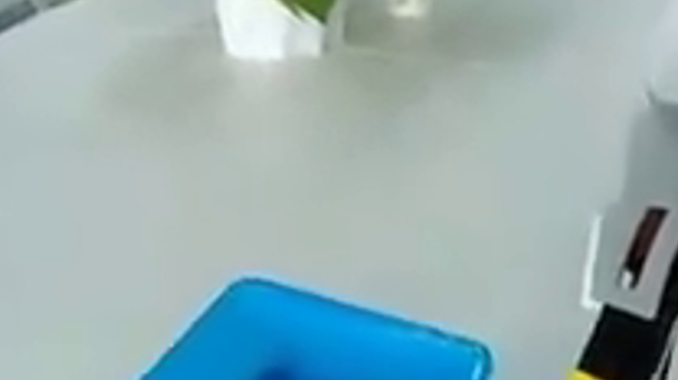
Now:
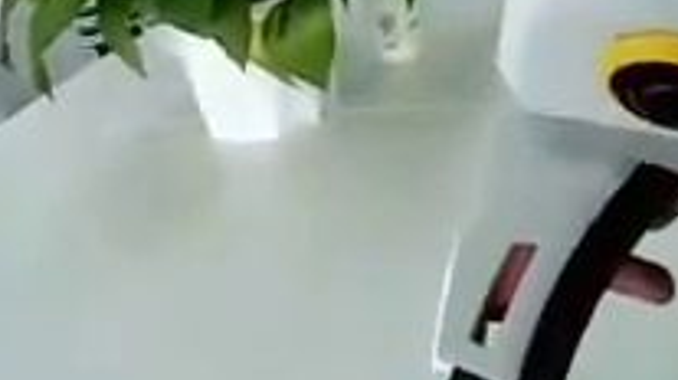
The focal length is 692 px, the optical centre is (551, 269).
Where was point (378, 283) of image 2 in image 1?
[323, 185]
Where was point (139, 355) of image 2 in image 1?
[117, 208]
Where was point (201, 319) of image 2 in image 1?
[174, 189]
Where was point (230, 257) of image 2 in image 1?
[212, 147]
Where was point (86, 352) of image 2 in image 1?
[75, 201]
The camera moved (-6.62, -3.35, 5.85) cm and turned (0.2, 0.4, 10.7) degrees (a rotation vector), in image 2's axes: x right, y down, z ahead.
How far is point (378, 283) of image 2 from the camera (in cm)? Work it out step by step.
Same point in image 1: (323, 185)
Lens distortion: too large to triangulate
Depth ~ 39.1 cm
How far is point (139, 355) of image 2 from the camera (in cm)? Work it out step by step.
Same point in image 1: (117, 208)
Lens distortion: too large to triangulate
Depth ~ 34.8 cm
